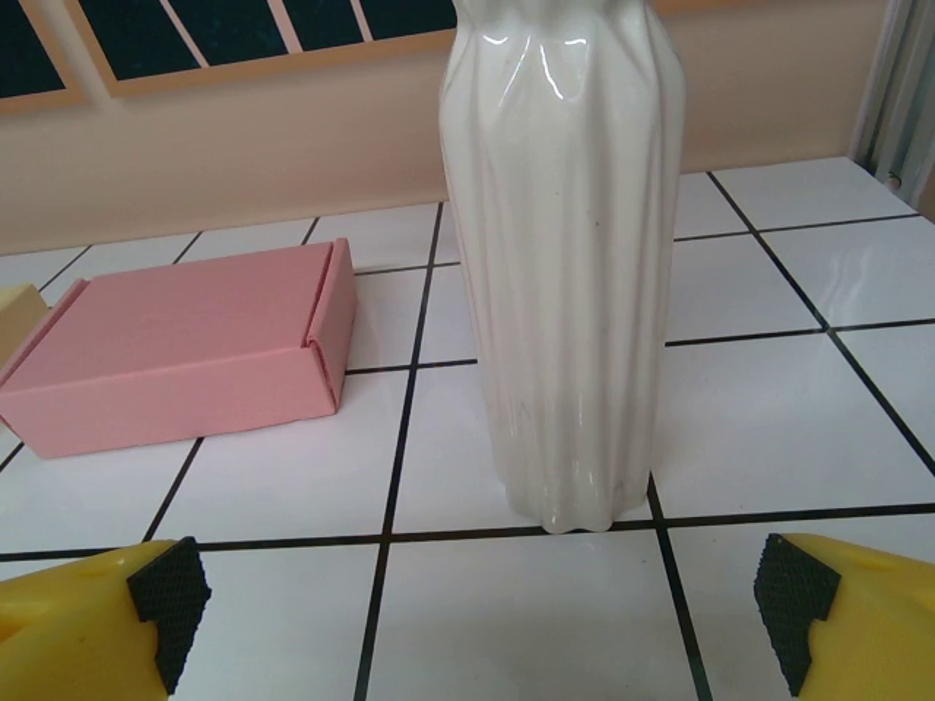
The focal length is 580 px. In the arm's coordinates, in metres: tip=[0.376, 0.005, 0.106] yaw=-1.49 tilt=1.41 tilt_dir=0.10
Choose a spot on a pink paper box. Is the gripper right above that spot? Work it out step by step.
Pink paper box: at (183, 351)
Spot straight below the gripper: below the image
Gap right in the image ≈ -0.138 m
Gap up in the image ≈ 0.156 m
Image right, in the arm's axes = (cos(yaw), sin(yaw)) = (cos(-1.49), sin(-1.49)) = (0.081, -0.997)
Image up, in the arm's axes = (-sin(yaw), cos(yaw)) = (0.997, 0.081)
Move = gap right * image right + gap up * image up = -0.138 * (0.081, -0.997) + 0.156 * (0.997, 0.081) = (0.144, 0.150) m
New position = tip + move = (0.376, 0.005) + (0.144, 0.150) = (0.520, 0.155) m
Length of the move = sqrt(0.144^2 + 0.150^2) = 0.208 m
Lined up (within 0.02 m)? 0.208 >= 0.02, so no
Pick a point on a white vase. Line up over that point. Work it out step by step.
White vase: at (563, 263)
Spot straight below the gripper: below the image
Gap right in the image ≈ 0.024 m
Gap up in the image ≈ 0.068 m
Image right, in the arm's axes = (cos(yaw), sin(yaw)) = (cos(-1.49), sin(-1.49)) = (0.081, -0.997)
Image up, in the arm's axes = (-sin(yaw), cos(yaw)) = (0.997, 0.081)
Move = gap right * image right + gap up * image up = 0.024 * (0.081, -0.997) + 0.068 * (0.997, 0.081) = (0.070, -0.018) m
New position = tip + move = (0.376, 0.005) + (0.070, -0.018) = (0.446, -0.013) m
Length of the move = sqrt(0.070^2 + (-0.018)^2) = 0.072 m
Lined up already (within 0.02 m)? 0.072 >= 0.02, so no
